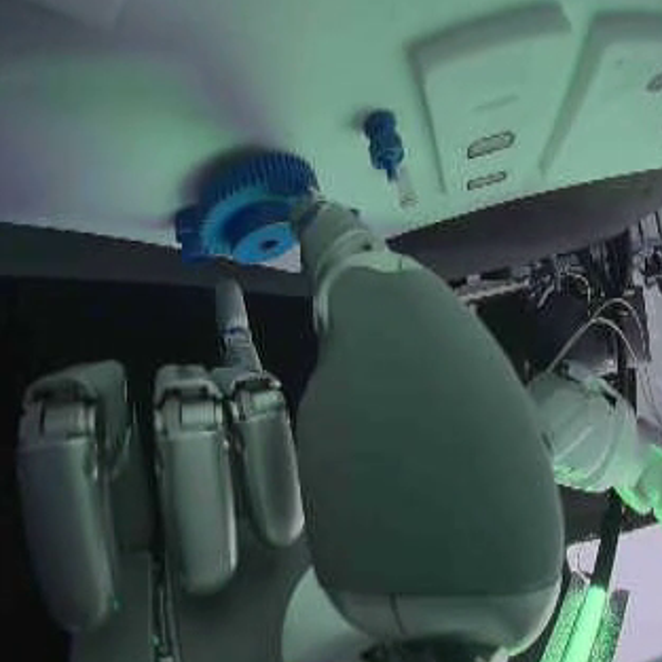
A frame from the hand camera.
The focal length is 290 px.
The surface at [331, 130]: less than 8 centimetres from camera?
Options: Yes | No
No

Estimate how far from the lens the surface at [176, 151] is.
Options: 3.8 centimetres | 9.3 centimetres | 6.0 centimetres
9.3 centimetres

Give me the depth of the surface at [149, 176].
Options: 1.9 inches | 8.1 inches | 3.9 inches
3.9 inches

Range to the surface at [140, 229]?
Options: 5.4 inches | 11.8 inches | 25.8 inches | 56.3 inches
5.4 inches

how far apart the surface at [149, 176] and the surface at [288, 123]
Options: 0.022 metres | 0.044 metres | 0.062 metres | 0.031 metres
0.062 metres

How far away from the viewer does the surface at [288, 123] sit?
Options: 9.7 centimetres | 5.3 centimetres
9.7 centimetres

